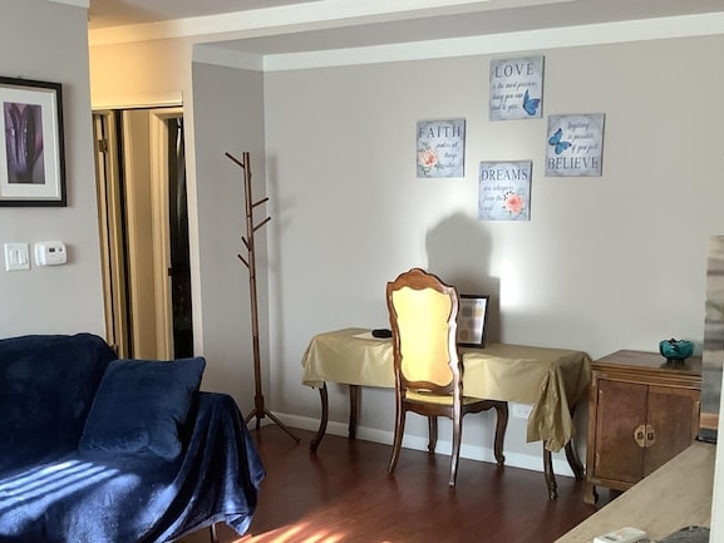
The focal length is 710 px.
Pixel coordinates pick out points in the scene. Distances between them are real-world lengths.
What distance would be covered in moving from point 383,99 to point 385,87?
2.9 inches

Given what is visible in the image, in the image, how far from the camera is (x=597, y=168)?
367 centimetres

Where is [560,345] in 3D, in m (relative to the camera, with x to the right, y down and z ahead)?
(1.07, 0.40, 3.84)

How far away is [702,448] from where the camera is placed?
1728mm

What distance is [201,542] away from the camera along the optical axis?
3.04 m

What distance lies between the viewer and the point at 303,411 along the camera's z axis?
4691 millimetres

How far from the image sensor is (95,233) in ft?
11.3

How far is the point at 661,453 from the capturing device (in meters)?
3.24

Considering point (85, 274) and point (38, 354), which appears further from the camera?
point (85, 274)

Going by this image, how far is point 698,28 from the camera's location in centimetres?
337

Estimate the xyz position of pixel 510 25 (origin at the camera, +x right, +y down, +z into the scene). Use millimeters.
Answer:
(748, -1242, 3602)

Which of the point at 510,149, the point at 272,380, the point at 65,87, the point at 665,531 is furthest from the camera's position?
the point at 272,380

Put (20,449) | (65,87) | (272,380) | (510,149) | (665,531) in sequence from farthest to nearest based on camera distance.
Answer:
(272,380)
(510,149)
(65,87)
(20,449)
(665,531)

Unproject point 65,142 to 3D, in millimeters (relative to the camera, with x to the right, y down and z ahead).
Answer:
(-1362, -595, 3300)

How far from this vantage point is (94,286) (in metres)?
3.45

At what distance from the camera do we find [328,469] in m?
3.89

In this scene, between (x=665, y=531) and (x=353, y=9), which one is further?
(x=353, y=9)

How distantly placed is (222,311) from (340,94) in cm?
150

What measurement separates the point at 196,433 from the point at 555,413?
1679mm

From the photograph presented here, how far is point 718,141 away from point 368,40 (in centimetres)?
191

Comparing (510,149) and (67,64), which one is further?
(510,149)

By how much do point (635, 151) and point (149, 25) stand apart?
2.74 m

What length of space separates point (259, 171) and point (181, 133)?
1.74 feet
